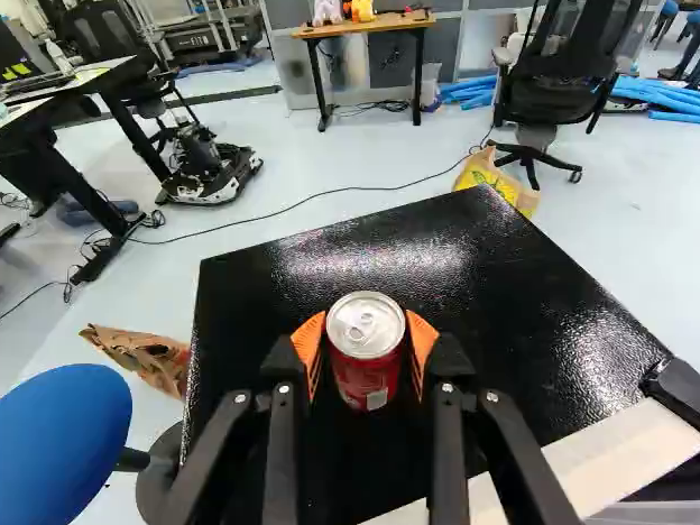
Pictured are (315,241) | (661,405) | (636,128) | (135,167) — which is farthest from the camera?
(135,167)

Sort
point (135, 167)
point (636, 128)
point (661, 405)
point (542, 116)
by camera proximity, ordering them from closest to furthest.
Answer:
1. point (661, 405)
2. point (542, 116)
3. point (636, 128)
4. point (135, 167)

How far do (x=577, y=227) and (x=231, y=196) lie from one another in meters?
2.132

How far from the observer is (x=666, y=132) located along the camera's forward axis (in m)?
1.937

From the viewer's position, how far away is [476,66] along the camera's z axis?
2.532 m

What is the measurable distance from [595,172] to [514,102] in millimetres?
820

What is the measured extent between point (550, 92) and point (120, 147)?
3689mm

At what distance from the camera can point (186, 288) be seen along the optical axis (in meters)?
1.450

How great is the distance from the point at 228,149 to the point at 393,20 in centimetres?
154.1

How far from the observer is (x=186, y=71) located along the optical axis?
4.359 metres

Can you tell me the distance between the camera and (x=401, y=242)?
1.236 ft

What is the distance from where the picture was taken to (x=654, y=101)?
2049 mm

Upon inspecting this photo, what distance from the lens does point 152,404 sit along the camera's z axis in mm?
1054

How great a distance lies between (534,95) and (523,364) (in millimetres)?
1679

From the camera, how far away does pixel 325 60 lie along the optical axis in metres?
2.568

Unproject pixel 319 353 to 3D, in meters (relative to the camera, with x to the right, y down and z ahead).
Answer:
(-0.020, 0.059, 0.172)

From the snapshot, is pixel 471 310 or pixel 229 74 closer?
pixel 471 310

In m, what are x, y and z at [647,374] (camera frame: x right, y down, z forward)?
(0.274, 0.102, 0.221)

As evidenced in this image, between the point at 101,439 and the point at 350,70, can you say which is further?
the point at 350,70

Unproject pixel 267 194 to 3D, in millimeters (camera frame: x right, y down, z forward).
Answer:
(-578, -475, 1952)

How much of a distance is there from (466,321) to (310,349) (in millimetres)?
202

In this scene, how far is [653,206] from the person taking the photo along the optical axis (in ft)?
4.751

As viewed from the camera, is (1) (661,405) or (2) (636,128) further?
(2) (636,128)
